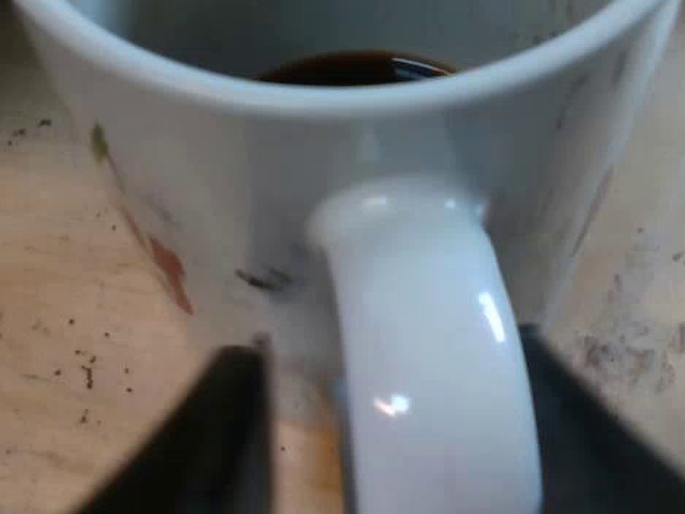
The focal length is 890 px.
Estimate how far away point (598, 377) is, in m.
0.17
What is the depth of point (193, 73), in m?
0.09
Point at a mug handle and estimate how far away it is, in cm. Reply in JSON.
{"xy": [431, 333], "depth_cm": 8.5}
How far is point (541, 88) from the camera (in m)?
0.09
